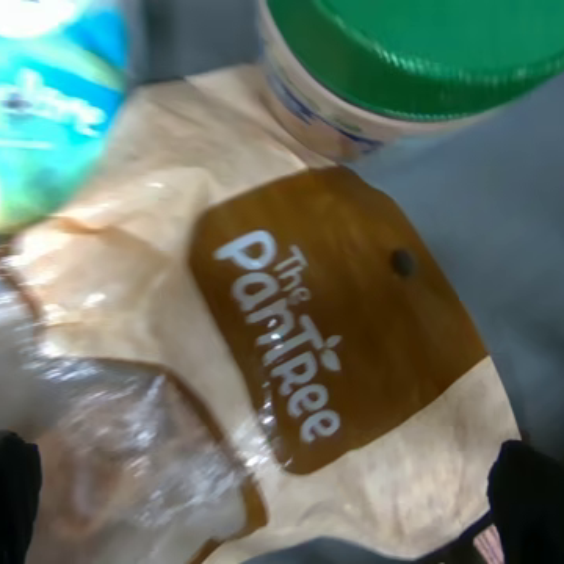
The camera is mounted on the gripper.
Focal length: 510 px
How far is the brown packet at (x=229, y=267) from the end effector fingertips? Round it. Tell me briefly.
About 5 cm straight-line.
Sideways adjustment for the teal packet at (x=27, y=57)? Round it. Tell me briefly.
Estimate: 6 cm left.
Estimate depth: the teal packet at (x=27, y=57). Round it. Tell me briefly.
I'd estimate 12 cm.
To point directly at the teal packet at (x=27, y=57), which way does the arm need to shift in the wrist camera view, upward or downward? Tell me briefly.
Up, in its own frame.
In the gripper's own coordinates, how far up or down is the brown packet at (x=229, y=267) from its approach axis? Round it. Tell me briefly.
Move the gripper 2 cm up.
